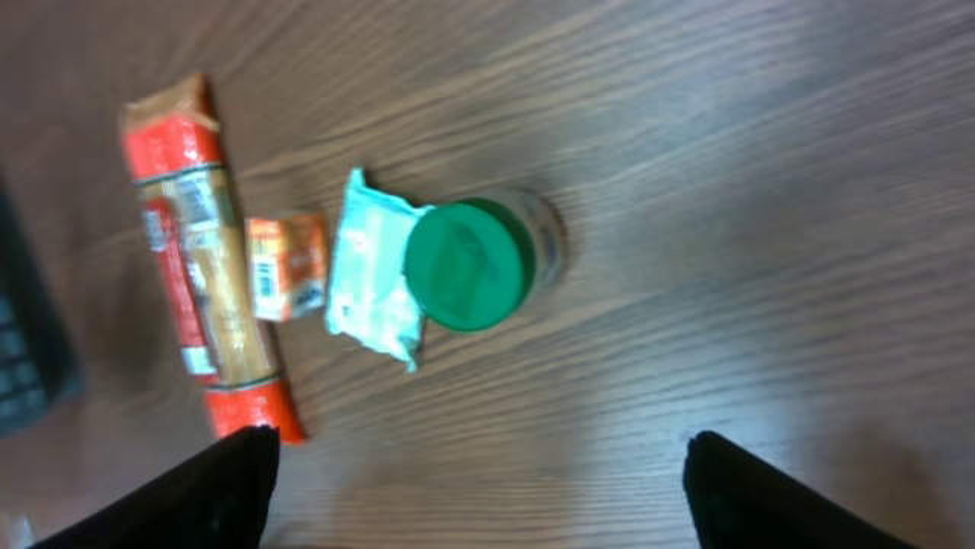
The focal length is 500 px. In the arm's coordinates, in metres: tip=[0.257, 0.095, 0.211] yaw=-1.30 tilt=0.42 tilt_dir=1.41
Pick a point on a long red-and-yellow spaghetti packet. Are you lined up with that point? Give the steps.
Long red-and-yellow spaghetti packet: at (171, 130)
Spot straight below the gripper: (625, 245)
Offset right in the picture ≈ -0.342 m
Offset up in the picture ≈ 0.066 m
Picture right, in the arm's axes = (cos(yaw), sin(yaw)) = (cos(-1.30), sin(-1.30)) = (0.267, -0.964)
Picture up, in the arm's axes = (-sin(yaw), cos(yaw)) = (0.964, 0.267)
Move = offset right · picture right + offset up · picture up = -0.342 · (0.267, -0.964) + 0.066 · (0.964, 0.267) = (-0.028, 0.347) m
New position = tip + move = (0.257, 0.095) + (-0.028, 0.347) = (0.229, 0.442) m
Length of the move = √((-0.028)² + 0.347²) = 0.348 m
Lined up (within 0.02 m)? 0.348 ≥ 0.02, so no
